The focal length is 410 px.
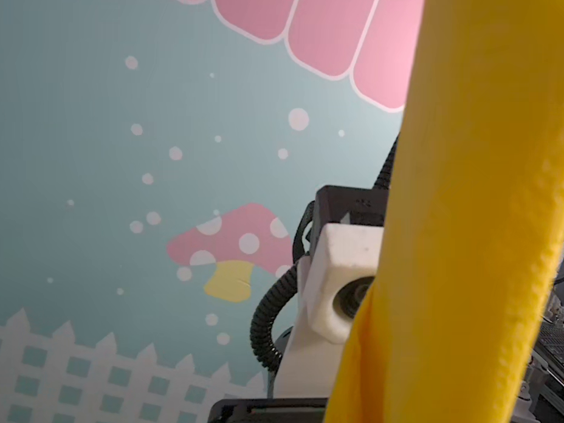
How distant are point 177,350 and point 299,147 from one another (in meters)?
0.368

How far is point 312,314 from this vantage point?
126mm

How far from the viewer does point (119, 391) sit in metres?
0.702

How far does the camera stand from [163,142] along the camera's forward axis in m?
0.643

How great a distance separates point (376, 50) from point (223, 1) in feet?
0.731

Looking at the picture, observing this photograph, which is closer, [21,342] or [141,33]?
[141,33]

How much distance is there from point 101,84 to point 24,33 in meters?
0.098

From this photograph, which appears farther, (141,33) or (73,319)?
(73,319)

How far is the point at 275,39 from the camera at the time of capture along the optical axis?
2.054 feet

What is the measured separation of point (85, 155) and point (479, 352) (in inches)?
26.19

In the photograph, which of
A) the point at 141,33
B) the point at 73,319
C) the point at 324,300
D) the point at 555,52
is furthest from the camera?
the point at 73,319

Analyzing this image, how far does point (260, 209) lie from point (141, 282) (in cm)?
21.0

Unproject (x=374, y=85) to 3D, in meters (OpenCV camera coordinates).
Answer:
(0.149, -0.181, 0.639)

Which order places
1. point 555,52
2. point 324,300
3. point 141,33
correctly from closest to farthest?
1. point 555,52
2. point 324,300
3. point 141,33

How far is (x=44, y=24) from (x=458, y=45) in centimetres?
67.8

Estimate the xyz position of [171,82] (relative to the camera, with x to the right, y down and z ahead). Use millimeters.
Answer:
(-144, -164, 631)

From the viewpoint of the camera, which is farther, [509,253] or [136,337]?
[136,337]

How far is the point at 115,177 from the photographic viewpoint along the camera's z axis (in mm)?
649

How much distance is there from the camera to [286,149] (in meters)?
0.649

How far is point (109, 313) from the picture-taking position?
2.231 ft

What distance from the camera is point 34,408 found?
0.700 meters

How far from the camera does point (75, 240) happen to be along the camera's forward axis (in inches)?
26.03

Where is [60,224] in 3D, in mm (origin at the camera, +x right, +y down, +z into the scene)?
(-305, 23, 657)
